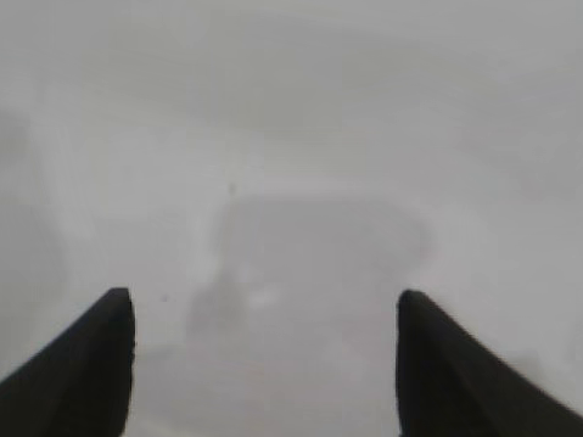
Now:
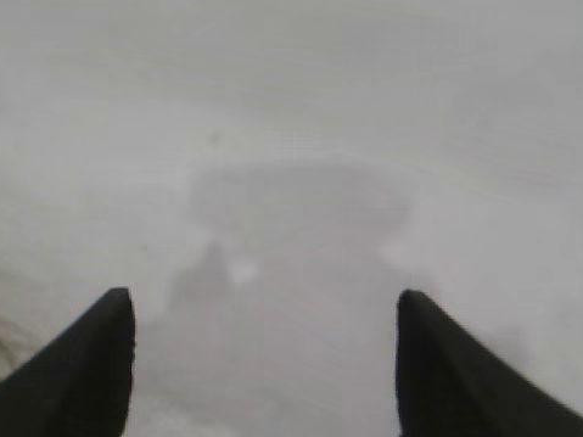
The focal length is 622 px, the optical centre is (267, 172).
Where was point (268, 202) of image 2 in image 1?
[283, 231]
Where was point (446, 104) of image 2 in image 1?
[457, 138]
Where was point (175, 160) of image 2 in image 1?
[195, 188]
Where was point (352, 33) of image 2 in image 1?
[366, 69]
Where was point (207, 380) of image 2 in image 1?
[221, 405]
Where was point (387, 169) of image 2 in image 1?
[400, 201]
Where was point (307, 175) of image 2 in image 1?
[321, 206]
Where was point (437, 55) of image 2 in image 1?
[449, 91]
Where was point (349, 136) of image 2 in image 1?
[363, 169]
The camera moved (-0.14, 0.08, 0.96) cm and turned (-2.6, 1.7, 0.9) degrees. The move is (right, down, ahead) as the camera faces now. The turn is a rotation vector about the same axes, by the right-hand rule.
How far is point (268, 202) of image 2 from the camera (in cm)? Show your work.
In image 1: (283, 231)
Lens distortion: small
Corrected for the turn = (283, 231) rotated by (2.6, -1.7, -0.9) degrees = (265, 202)
Parallax in x = 265 - 268 = -3 px, too small to triangulate
Depth by eye: about 27.0 cm
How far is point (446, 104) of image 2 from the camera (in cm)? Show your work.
In image 1: (457, 138)
Lens distortion: small
Corrected for the turn = (457, 138) rotated by (2.6, -1.7, -0.9) degrees = (437, 107)
Parallax in x = 437 - 446 = -9 px, too small to triangulate
Depth by eye: about 27.6 cm
